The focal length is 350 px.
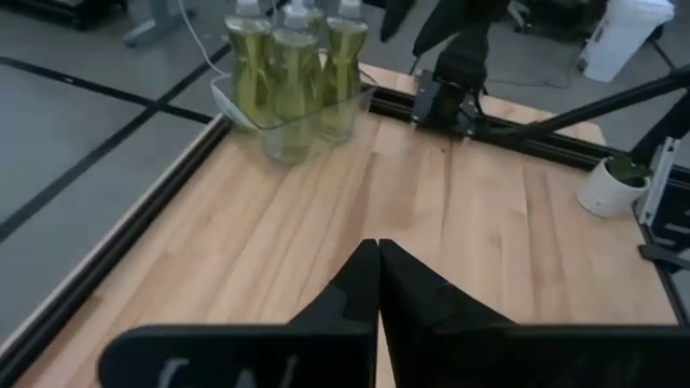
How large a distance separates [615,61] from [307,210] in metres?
3.383

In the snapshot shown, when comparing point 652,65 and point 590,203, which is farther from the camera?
point 652,65

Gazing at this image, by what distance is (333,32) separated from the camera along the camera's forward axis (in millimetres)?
500

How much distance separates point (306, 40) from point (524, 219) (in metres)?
0.431

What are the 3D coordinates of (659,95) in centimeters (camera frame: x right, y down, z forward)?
(49.3, -16.1, 54.7)

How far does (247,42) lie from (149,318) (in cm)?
36.2

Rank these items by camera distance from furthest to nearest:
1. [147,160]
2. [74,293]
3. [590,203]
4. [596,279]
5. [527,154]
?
[147,160] → [527,154] → [590,203] → [596,279] → [74,293]

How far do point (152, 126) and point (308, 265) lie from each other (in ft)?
5.675

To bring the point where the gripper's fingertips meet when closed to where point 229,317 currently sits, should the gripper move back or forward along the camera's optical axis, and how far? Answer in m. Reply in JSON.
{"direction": "forward", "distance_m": 0.289}

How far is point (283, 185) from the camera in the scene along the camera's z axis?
21.41 inches

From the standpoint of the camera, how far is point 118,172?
1579 mm

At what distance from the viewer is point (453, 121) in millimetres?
671

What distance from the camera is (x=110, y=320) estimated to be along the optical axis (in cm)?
37.9

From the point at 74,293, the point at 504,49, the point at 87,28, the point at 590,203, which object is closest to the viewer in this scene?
the point at 74,293

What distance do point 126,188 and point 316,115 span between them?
1377 mm

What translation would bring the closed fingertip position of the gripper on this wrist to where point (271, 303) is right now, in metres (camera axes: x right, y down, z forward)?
(-0.102, 0.108, 0.307)

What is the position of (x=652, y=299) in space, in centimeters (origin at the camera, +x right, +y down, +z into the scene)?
(43.5, 14.5, 49.2)

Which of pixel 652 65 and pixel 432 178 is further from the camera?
pixel 652 65

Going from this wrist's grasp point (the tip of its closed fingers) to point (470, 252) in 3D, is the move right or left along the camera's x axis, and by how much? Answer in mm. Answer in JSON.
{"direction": "right", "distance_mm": 168}

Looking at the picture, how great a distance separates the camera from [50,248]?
1.296 m

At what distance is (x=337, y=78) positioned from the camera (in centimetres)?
54.3

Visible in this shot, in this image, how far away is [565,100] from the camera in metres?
2.610

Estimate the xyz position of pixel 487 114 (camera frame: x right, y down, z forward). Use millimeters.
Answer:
(305, -180, 757)

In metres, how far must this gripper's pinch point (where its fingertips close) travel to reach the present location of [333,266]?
0.359

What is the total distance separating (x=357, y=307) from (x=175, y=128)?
2.014 meters

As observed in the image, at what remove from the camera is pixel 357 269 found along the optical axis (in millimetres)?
82

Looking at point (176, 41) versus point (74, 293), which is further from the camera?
point (176, 41)
